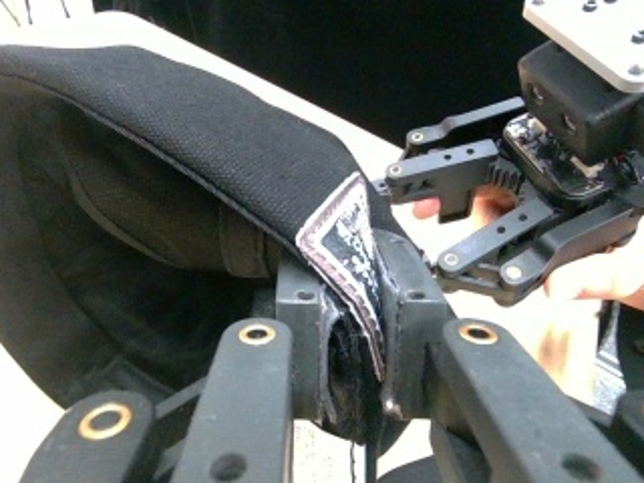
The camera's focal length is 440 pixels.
the spot at (610, 220) camera distance (inches) = 6
camera range gap the spot at (548, 19) over the spot at (455, 443) (inches) = 4
range to the spot at (220, 117) (inches) = 3
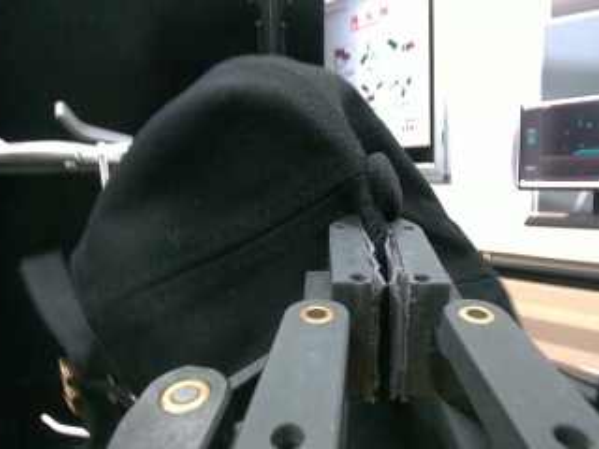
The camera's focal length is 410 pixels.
the spot at (291, 217) camera distance (inches) = 5
range to the spot at (588, 66) (inches) = 65
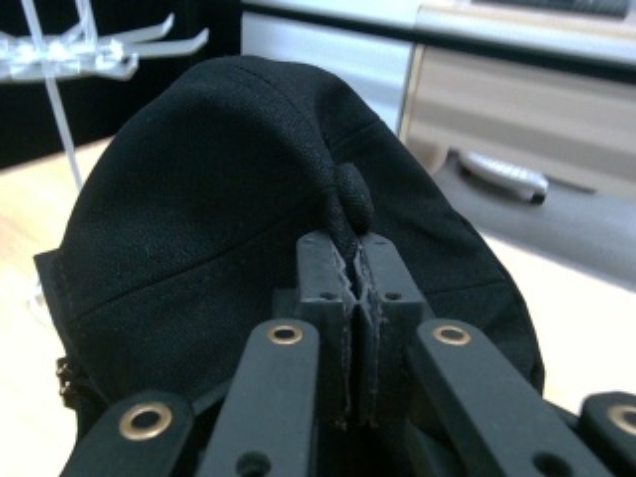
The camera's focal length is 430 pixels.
the spot at (462, 80) camera distance (inches) = 53
range to the spot at (26, 140) (inches) = 43
